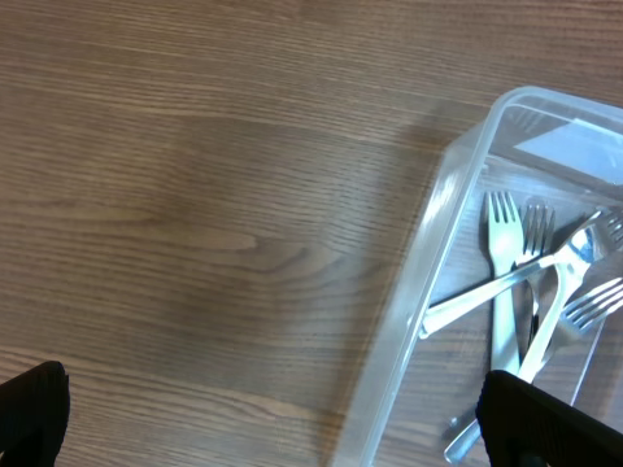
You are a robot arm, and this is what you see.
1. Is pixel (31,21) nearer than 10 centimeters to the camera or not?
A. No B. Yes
A
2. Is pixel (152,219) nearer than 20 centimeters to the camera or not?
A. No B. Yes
A
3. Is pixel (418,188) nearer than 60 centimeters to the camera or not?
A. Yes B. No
A
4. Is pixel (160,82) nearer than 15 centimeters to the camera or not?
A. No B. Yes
A
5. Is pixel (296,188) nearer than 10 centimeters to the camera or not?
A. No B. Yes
A
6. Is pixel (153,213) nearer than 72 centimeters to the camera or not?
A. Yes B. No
A
